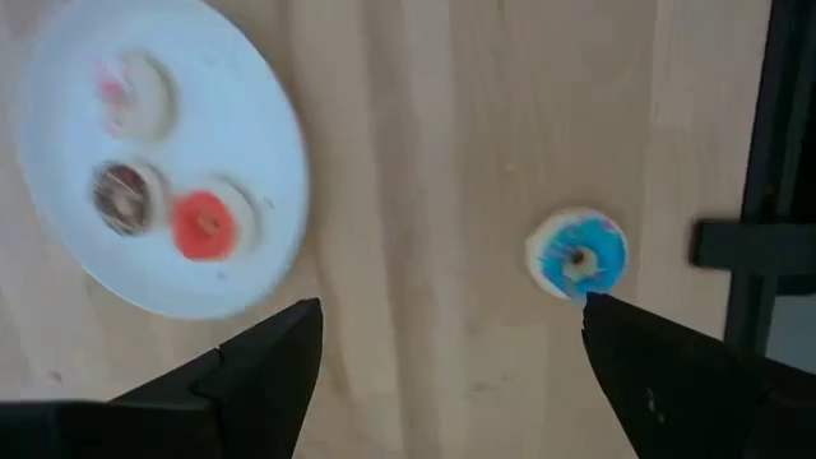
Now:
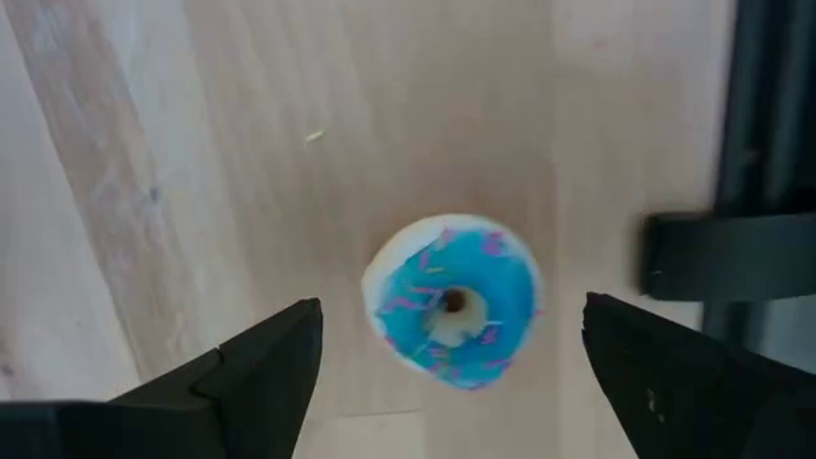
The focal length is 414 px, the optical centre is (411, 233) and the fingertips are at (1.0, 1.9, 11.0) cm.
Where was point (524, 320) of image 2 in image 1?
[619, 269]
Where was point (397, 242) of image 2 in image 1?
[551, 220]
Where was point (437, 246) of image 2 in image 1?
[576, 222]
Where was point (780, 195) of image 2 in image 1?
[785, 213]
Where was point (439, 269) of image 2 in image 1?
[575, 234]
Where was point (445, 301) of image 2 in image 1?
[573, 257]
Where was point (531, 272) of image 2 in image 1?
[624, 241]
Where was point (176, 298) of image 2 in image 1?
[419, 249]
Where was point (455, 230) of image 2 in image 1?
[585, 217]
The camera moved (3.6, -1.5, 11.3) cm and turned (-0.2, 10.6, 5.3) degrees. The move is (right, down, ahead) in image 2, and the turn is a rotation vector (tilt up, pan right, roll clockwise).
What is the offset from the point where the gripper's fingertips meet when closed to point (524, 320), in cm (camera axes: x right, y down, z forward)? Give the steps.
Match in image 1: (619, 269)
Lens distortion: small
Corrected for the turn = (619, 269) rotated by (0.2, -10.6, -5.3) degrees = (532, 250)
Disparity in y = 250 - 320 = -70 px
Pixels from centre = 250 - 233 = 17 px
Depth = (focal length × move down - pixels from centre × move ahead) / disparity = (414 × (-1.5) - 17 × 11.3) / (-70) = (-621 - 192.1) / (-70) = -813.1 / (-70) = 11.6 cm
Right of the camera = (x - centre x) × depth / focal length = (524 - 411) × 11.6 / 414 = 3.2 cm
Down from the camera = (y - centre y) × depth / focal length = (320 - 233) × 11.6 / 414 = 2.4 cm
From the fingertips = (right, down, depth) - fingertips = (3.2, 2.4, 11.6) - (1.0, 1.9, 11.0) = (2.2, 0.5, 0.6) cm
Would the fingertips close on that exact spot? maybe
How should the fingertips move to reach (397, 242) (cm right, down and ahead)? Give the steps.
Match in image 1: (551, 220)
Lens distortion: small
Corrected for the turn = (551, 220) rotated by (0.2, -10.6, -5.3) degrees = (468, 210)
Disparity in x = 468 - 397 = 71 px
Pixels from centre = 468 - 411 = 57 px
Depth = (focal length × move right - pixels from centre × move ahead) / disparity = (414 × 3.6 - 57 × 11.3) / 71 = (1490.4 - 644.1) / 71 = 846.3 / 71 = 11.9 cm
Right of the camera = (x - centre x) × depth / focal length = (397 - 411) × 11.9 / 414 = -0.4 cm
Down from the camera = (y - centre y) × depth / focal length = (242 - 233) × 11.9 / 414 = 0.3 cm
From the fingertips = (right, down, depth) - fingertips = (-0.4, 0.3, 11.9) - (1.0, 1.9, 11.0) = (-1.4, -1.6, 0.9) cm
Would the fingertips close on that exact spot? maybe
